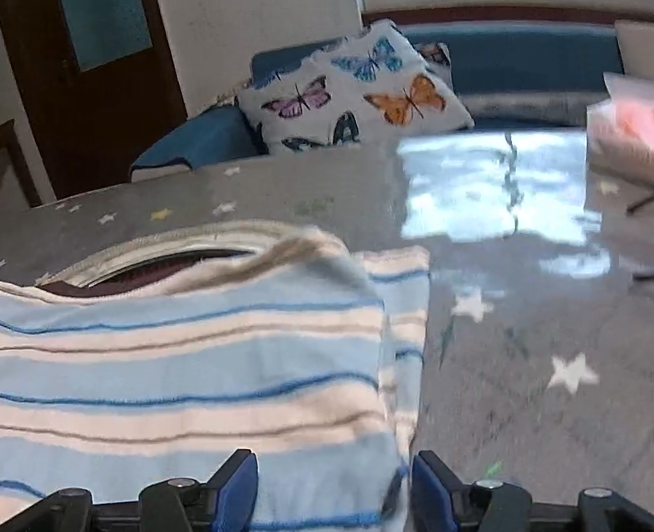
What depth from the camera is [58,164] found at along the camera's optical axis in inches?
87.56

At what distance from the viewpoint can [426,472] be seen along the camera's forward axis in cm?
11.4

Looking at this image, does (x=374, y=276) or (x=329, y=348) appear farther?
(x=374, y=276)

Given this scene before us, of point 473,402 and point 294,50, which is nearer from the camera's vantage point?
point 473,402

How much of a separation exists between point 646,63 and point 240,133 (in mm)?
1406

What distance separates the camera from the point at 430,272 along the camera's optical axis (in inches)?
11.05

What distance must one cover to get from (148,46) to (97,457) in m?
2.386

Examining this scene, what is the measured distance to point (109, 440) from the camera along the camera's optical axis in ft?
0.639

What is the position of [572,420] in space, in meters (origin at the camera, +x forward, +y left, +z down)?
(0.170, -0.096, 0.057)

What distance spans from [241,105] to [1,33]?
143.7cm

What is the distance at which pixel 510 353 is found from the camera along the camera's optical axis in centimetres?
21.1

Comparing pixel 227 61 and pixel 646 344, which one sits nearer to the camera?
pixel 646 344

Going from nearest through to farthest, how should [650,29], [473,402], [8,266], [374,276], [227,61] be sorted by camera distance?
[473,402] → [374,276] → [8,266] → [650,29] → [227,61]

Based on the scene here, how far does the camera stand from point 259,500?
0.150 metres

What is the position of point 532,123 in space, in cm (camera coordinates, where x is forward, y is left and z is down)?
(156.6, -69.7, -50.9)

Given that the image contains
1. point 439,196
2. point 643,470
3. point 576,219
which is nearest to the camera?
point 643,470

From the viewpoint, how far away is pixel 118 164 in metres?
2.311

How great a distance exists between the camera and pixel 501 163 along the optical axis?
0.419 m

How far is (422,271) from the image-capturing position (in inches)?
10.89

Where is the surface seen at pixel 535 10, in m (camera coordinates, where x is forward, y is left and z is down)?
(1.779, -0.859, -1.116)

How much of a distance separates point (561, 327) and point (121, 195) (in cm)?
50.7

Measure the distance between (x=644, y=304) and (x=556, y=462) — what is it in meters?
0.118

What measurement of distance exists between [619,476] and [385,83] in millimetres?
1419
